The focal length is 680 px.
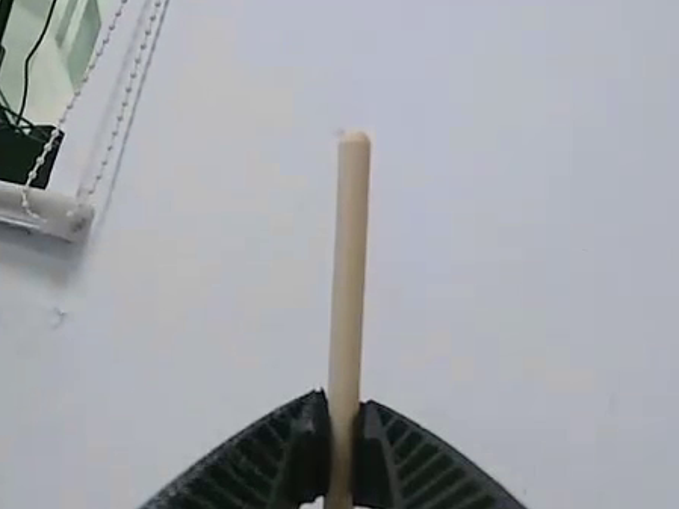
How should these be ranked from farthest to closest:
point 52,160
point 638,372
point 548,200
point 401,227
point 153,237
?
1. point 52,160
2. point 153,237
3. point 401,227
4. point 548,200
5. point 638,372

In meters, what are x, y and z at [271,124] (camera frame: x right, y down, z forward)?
(-0.045, -0.087, 0.466)

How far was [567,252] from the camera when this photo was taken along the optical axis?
0.359 meters

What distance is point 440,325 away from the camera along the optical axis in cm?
38.5

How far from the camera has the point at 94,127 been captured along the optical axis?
0.537 metres

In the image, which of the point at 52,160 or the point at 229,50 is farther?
the point at 52,160

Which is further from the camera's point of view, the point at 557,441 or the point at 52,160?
the point at 52,160

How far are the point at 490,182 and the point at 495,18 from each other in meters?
0.101

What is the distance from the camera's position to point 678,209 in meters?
0.336

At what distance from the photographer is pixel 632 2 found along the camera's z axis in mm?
367

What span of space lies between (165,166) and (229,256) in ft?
0.295

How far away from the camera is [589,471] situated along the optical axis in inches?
13.20

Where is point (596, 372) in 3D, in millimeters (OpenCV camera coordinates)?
(132, 61, 341)

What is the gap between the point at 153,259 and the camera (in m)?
0.488

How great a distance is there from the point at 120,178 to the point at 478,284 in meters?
0.284

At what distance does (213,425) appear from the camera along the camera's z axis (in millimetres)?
441

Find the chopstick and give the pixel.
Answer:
[350, 274]

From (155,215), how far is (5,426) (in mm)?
192
